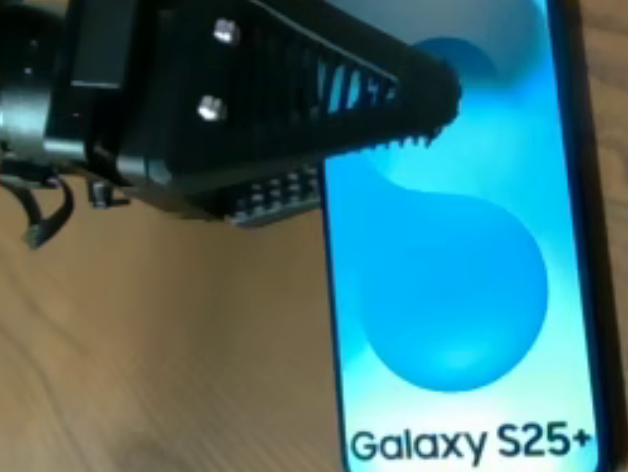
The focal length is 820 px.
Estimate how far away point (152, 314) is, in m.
0.45
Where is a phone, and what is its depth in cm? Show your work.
Pixel: (460, 218)
Edge pixels: (327, 220), (598, 199)
Size in pixels = sqrt((598 - 327)^2 + (220 - 199)^2) = 272 px
Real size: about 8.1 cm
Distance = focal length * real size / size in pixels = 820 * 8.1 / 272 = 24.4 cm
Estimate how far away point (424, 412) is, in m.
0.24
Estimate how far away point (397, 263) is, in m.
0.25
